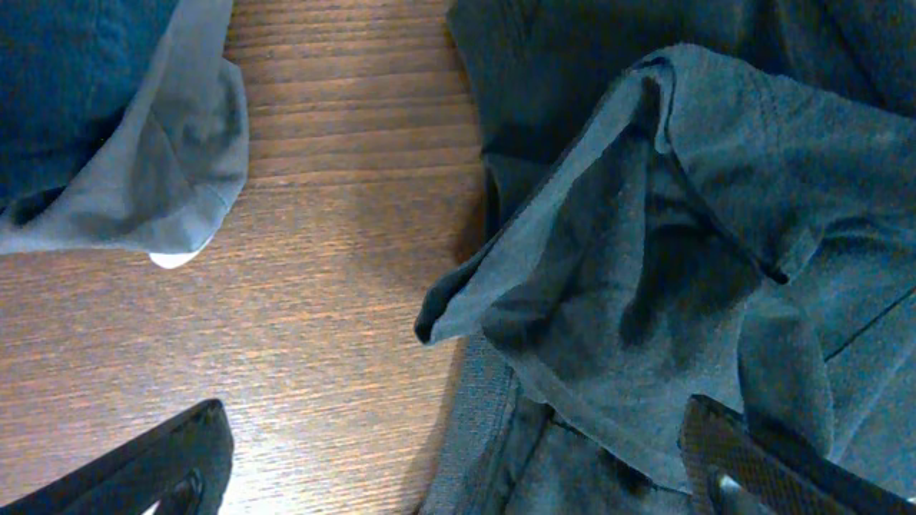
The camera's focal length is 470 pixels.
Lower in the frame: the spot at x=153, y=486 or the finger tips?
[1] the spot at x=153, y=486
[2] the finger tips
1
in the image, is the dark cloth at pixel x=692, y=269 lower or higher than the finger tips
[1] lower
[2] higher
2
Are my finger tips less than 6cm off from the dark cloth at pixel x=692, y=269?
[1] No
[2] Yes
1
